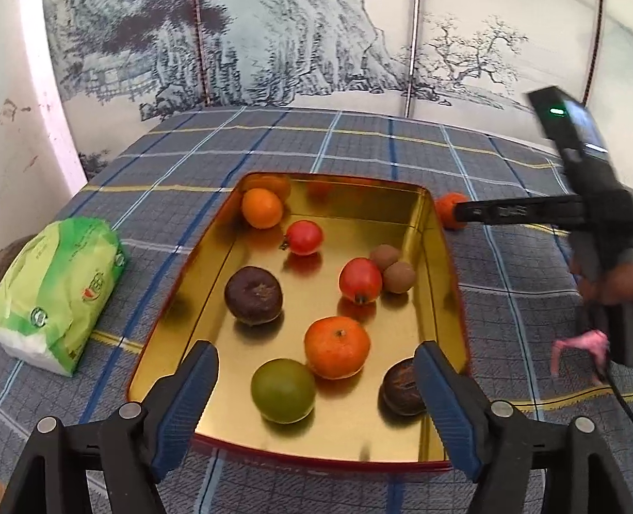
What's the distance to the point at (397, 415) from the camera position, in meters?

0.174 m.

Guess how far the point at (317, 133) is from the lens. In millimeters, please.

503 mm.

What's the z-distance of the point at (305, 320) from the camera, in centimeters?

22.8 cm.

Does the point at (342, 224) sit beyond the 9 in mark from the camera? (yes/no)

Yes.

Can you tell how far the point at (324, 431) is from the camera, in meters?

0.168 m.

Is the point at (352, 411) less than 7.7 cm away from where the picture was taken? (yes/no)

No.

